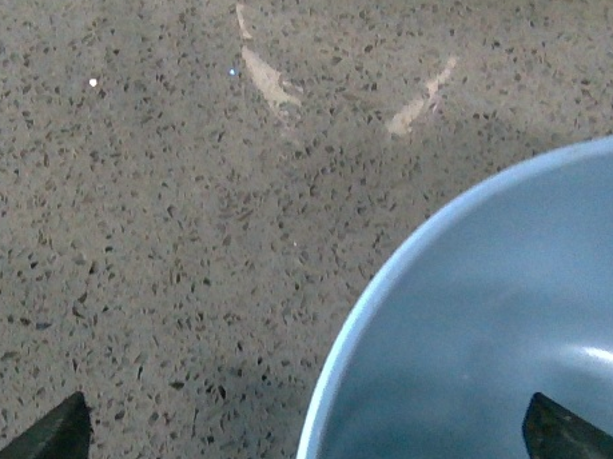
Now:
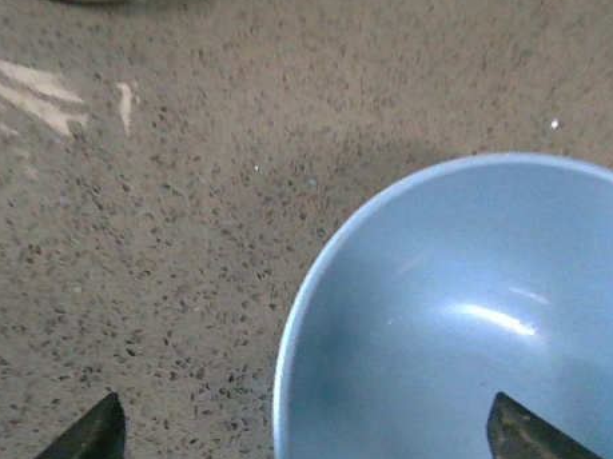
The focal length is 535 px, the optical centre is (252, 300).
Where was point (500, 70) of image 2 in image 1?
out of view
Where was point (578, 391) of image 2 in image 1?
out of view
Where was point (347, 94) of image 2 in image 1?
out of view
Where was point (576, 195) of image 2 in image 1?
out of view
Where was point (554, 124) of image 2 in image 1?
out of view
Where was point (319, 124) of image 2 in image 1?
out of view
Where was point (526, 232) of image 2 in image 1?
out of view
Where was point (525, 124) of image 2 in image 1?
out of view
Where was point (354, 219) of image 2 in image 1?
moved
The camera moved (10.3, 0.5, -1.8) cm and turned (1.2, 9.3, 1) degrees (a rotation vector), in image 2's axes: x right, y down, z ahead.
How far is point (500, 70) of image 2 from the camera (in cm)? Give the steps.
In image 1: out of view, so can't triangulate
Depth by eye ≈ 22.1 cm
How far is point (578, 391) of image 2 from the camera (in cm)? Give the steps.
In image 1: out of view, so can't triangulate
Depth by eye ≈ 16.0 cm
